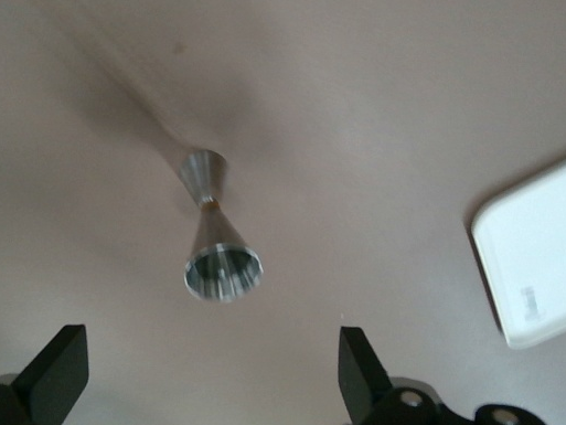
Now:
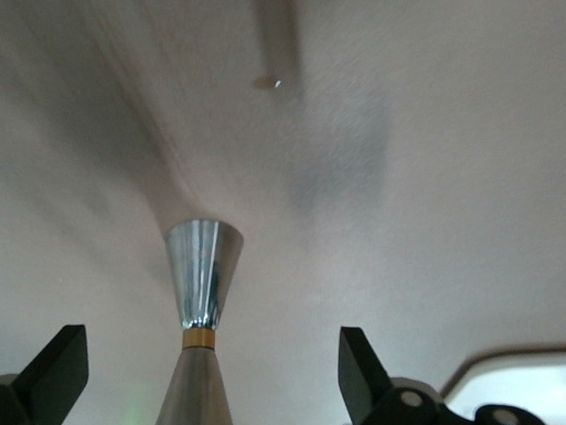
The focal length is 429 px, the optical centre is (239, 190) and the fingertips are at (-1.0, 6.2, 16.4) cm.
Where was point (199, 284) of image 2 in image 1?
[201, 181]
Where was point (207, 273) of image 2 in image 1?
[206, 176]
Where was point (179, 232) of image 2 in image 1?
[183, 165]
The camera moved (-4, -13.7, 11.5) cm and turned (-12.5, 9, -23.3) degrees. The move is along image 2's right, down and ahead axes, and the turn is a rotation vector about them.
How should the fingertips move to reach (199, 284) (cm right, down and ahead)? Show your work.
Same point in image 1: (201, 181)
Lens distortion: small
Corrected for the turn = (201, 181) rotated by (12.5, -9, 23.3) degrees = (158, 57)
Disparity in y = 57 - 284 = -227 px
Pixels from centre = 57 - 190 = -133 px
Depth = (focal length * move down - pixels from centre * move ahead) / disparity = (429 * (-13.7) - (-133) * 11.5) / (-227) = (-5877.3 - (-1529.5)) / (-227) = -4347.8 / (-227) = 19.2 cm
Right of the camera = (x - centre x) * depth / focal length = (199 - 239) * 19.2 / 429 = -1.8 cm
Down from the camera = (y - centre y) * depth / focal length = (284 - 190) * 19.2 / 429 = 4.2 cm
Offset = (right, down, depth) - fingertips = (-1.8, 4.2, 19.2) - (-1.0, 6.2, 16.4) = (-0.8, -2.0, 2.8) cm
Between the fingers? no
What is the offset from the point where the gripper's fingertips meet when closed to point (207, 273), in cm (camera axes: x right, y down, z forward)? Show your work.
Same point in image 1: (206, 176)
Lens distortion: small
Corrected for the turn = (206, 176) rotated by (12.5, -9, 23.3) degrees = (164, 54)
Disparity in y = 54 - 273 = -219 px
Pixels from centre = 54 - 190 = -136 px
Depth = (focal length * move down - pixels from centre * move ahead) / disparity = (429 * (-13.7) - (-136) * 11.5) / (-219) = (-5877.3 - (-1564)) / (-219) = -4313.3 / (-219) = 19.7 cm
Right of the camera = (x - centre x) * depth / focal length = (207 - 239) * 19.7 / 429 = -1.5 cm
Down from the camera = (y - centre y) * depth / focal length = (273 - 190) * 19.7 / 429 = 3.8 cm
Offset = (right, down, depth) - fingertips = (-1.5, 3.8, 19.7) - (-1.0, 6.2, 16.4) = (-0.5, -2.4, 3.3) cm
Between the fingers? no
